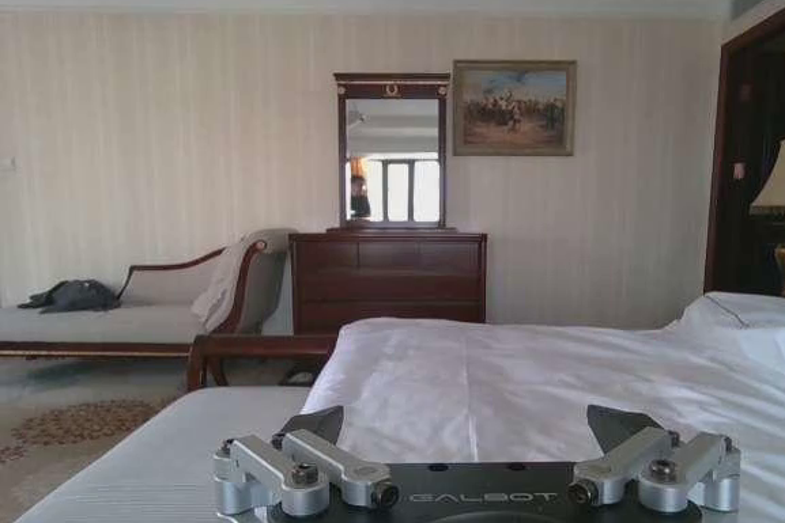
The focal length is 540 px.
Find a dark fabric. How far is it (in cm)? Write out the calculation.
Position in the image: (71, 294)
Edges: (30, 298), (113, 294)
Apparent span = √((113 − 30)² + (298 − 294)²) = 83 px
True span ≈ 49.3 cm
Depth = focal length × true span ÷ apparent span = 540 × 49.3 ÷ 83 = 320.7 cm
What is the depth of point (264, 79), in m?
3.457
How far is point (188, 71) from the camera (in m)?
3.441
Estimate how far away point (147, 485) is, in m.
1.036
